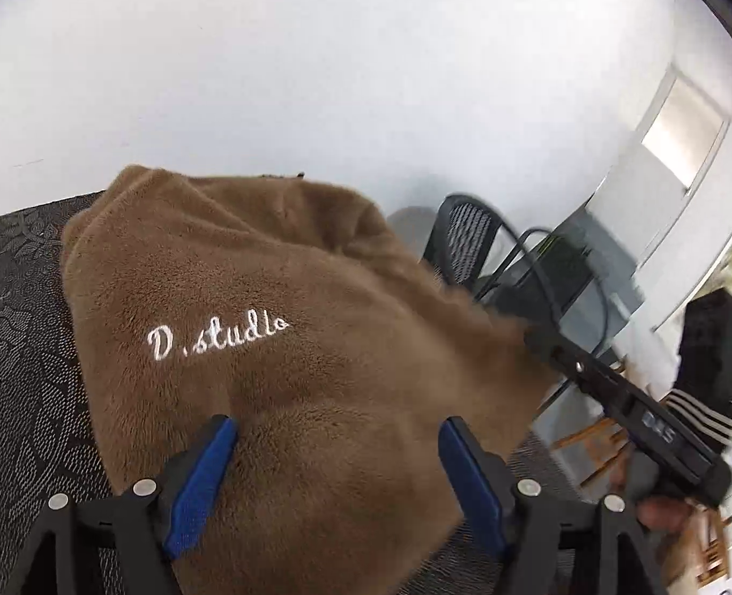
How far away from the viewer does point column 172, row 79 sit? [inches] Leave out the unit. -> 10.4
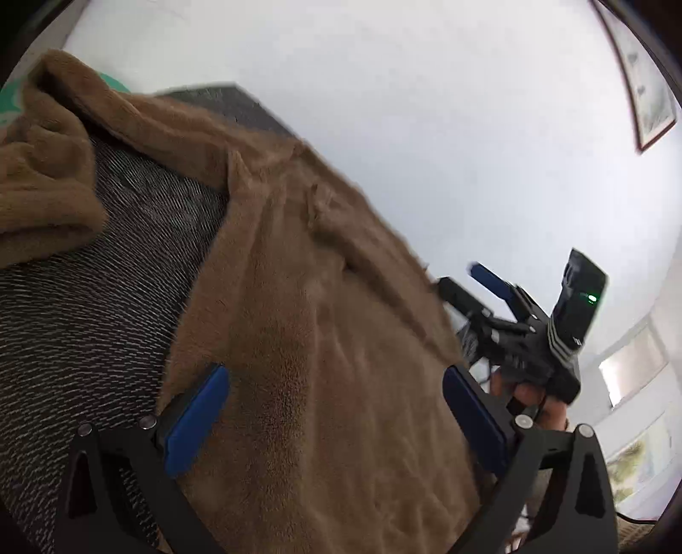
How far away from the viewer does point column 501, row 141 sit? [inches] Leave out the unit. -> 19.3
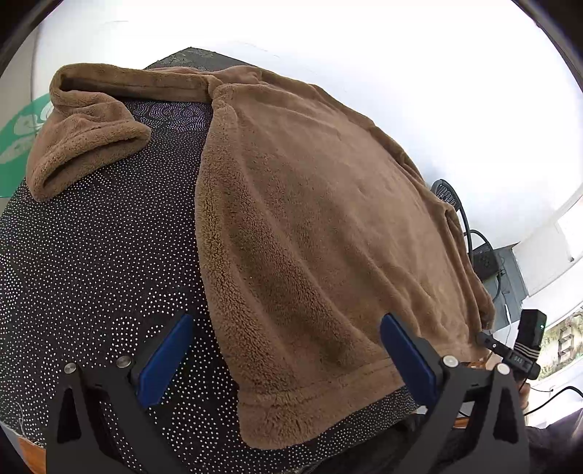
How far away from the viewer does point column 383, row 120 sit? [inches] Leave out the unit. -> 24.1
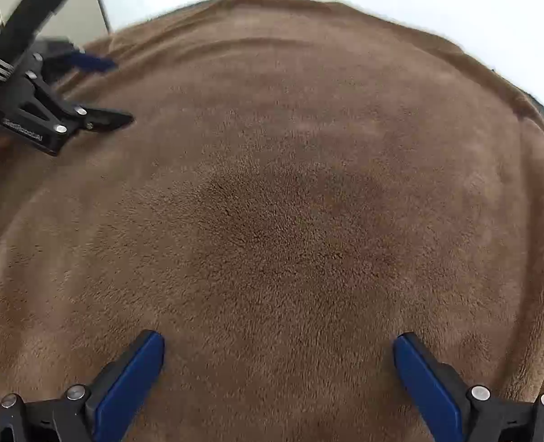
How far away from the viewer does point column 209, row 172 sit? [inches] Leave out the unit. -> 6.1
